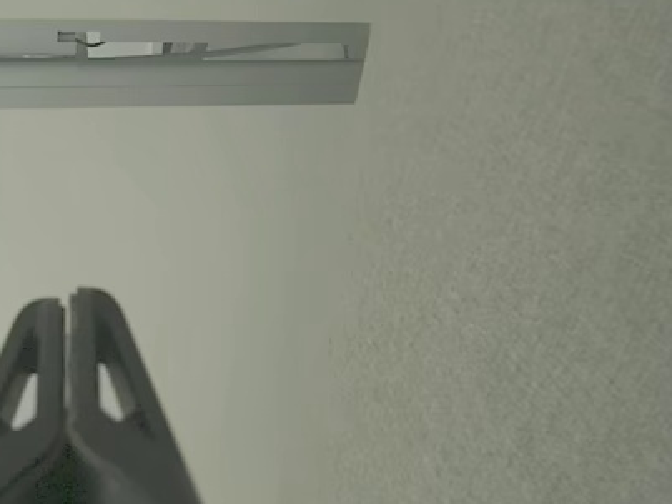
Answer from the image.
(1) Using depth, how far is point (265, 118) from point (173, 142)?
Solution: 7.9 centimetres.
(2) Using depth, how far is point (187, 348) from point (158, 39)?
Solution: 30.7 centimetres.
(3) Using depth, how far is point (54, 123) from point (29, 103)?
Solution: 2.7 centimetres.
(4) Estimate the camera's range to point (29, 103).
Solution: 63.8 centimetres.
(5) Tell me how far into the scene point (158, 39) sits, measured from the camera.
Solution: 65.0 centimetres.
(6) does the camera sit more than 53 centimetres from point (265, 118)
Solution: Yep.
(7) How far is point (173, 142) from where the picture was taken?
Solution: 69.6 centimetres.
